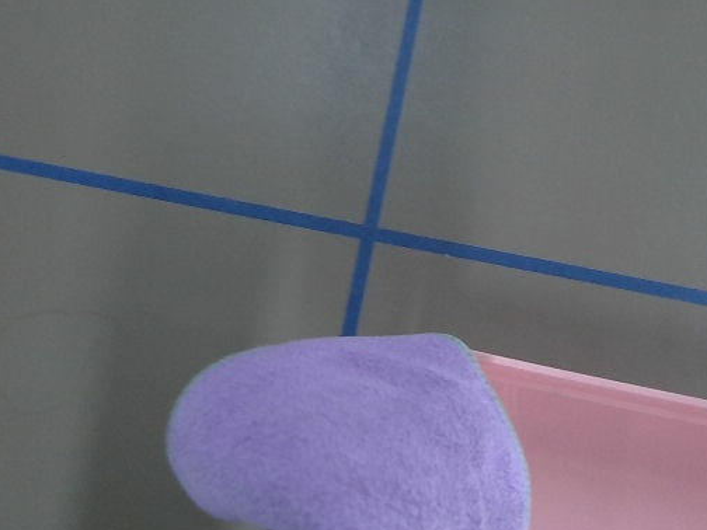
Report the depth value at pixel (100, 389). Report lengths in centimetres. 43.2
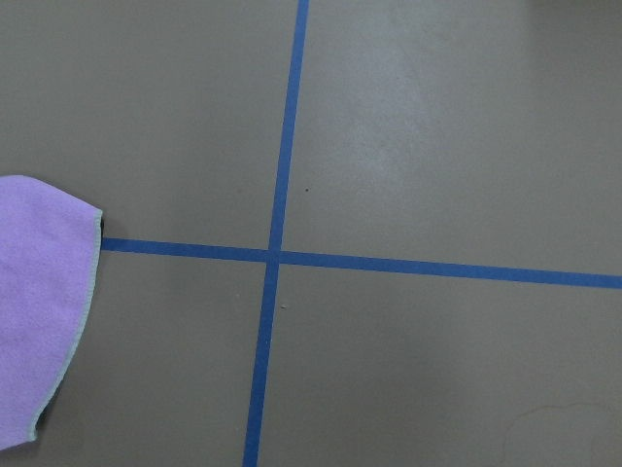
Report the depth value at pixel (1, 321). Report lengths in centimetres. 31.7
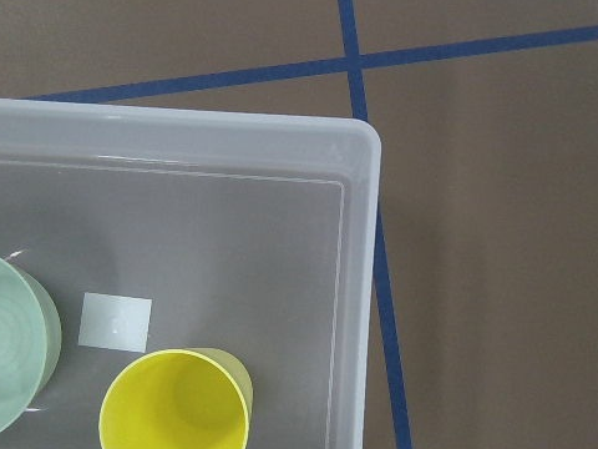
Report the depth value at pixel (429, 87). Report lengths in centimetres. 39.1
